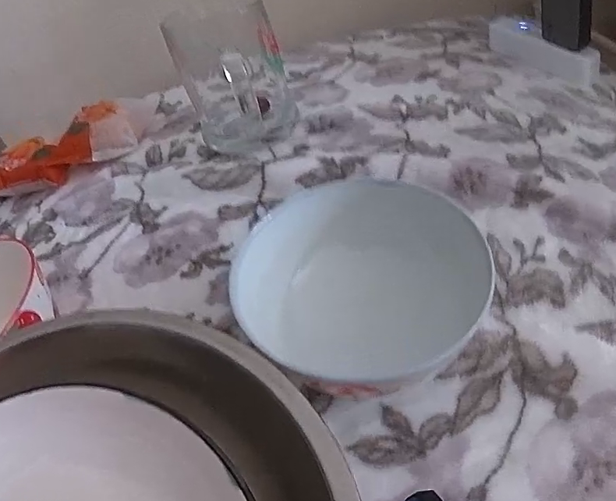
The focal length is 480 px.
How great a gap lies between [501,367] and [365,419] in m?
0.07

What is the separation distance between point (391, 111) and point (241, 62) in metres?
0.13

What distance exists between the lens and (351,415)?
209mm

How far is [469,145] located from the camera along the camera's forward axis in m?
0.34

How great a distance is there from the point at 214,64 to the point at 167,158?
0.334 feet

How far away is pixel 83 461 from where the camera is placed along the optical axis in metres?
0.16

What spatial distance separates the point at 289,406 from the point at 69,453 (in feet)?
0.31

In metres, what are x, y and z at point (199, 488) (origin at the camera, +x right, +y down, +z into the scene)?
(-0.035, 0.080, 0.145)

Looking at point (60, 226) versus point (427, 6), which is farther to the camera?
point (427, 6)

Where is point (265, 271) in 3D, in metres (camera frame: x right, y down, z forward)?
(-0.020, 0.010, 0.227)

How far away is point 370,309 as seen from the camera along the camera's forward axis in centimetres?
22.5

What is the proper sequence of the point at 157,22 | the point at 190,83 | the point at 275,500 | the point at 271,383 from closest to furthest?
1. the point at 275,500
2. the point at 271,383
3. the point at 190,83
4. the point at 157,22

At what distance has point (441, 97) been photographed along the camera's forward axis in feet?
1.30

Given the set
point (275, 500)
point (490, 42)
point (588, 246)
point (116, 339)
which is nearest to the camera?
point (275, 500)

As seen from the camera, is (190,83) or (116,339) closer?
(116,339)

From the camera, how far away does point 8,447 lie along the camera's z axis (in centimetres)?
16.1

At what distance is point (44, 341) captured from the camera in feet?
0.64

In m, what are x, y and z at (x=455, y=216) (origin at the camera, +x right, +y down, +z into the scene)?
(0.069, -0.018, 0.218)

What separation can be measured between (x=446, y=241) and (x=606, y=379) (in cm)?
10.6

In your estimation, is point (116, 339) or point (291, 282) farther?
point (291, 282)

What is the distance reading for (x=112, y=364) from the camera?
0.632ft

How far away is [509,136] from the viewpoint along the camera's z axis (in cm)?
34.2

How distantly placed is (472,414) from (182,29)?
31.1 centimetres
